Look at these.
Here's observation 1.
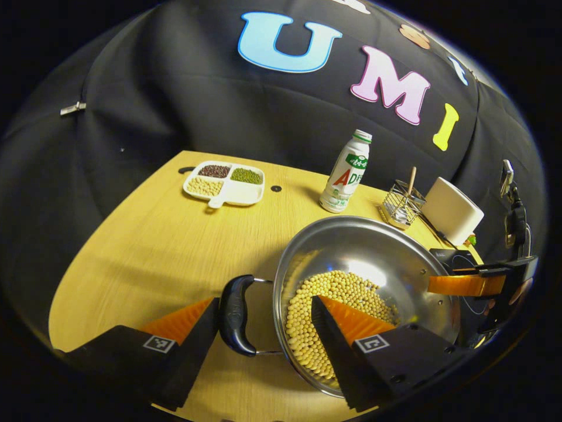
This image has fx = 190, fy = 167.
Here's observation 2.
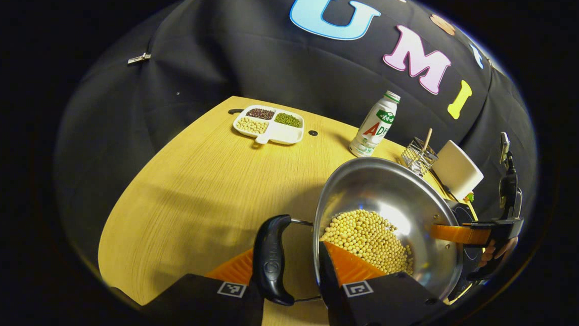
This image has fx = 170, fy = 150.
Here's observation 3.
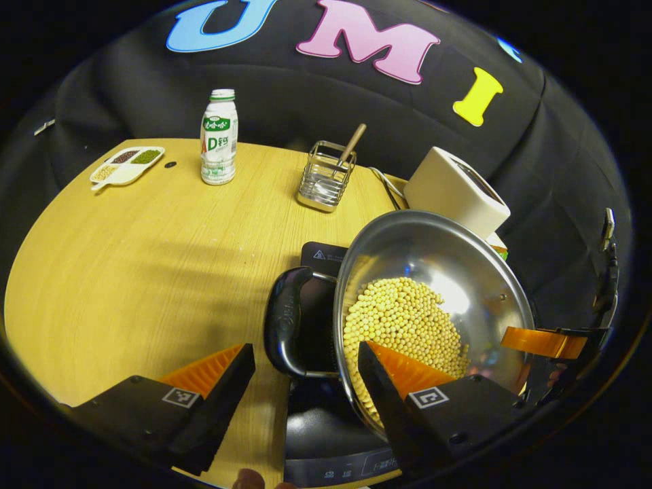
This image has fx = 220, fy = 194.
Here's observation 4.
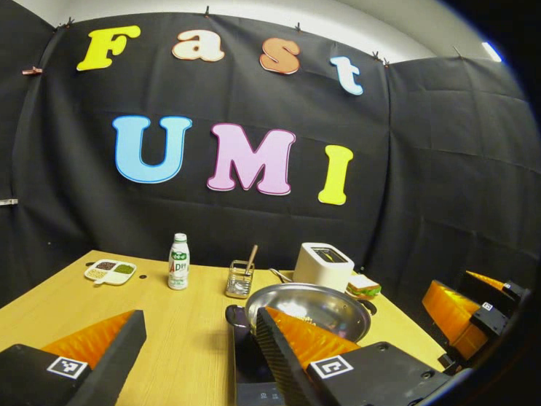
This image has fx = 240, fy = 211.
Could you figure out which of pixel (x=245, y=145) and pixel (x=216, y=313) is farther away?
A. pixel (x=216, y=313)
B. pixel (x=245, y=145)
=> B
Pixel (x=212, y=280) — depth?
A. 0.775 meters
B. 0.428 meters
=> A
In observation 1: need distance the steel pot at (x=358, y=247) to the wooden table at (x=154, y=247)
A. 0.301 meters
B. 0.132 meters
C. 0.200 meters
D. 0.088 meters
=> A
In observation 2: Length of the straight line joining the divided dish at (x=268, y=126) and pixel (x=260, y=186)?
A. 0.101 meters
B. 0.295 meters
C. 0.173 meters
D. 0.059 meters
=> C
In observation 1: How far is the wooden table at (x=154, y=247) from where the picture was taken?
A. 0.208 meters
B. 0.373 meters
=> A
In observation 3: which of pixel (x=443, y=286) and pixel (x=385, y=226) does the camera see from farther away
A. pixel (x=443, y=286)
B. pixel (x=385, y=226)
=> A
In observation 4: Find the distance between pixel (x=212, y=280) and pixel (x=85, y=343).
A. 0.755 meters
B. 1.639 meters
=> A
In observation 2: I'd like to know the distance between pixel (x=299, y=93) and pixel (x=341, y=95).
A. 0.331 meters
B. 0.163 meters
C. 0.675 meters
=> B
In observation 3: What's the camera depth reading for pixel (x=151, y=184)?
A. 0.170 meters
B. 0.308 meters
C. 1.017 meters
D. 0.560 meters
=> B
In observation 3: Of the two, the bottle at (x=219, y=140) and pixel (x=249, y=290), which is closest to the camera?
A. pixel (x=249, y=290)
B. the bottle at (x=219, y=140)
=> A
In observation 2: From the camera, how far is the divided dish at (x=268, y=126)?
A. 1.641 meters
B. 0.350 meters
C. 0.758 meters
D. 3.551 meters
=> B
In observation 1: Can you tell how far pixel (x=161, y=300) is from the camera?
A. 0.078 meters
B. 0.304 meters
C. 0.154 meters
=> C
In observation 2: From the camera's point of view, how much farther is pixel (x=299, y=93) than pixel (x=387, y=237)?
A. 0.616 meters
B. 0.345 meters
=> B
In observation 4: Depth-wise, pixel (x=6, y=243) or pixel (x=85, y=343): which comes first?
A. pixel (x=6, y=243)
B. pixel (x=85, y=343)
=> B
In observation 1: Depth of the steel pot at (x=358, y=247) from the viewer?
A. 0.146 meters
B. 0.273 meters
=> B
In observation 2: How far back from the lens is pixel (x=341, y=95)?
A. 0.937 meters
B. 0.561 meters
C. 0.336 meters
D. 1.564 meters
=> B
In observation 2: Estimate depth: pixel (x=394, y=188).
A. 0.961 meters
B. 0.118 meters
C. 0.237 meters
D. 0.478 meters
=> C
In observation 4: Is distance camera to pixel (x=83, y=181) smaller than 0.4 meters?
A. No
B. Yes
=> A
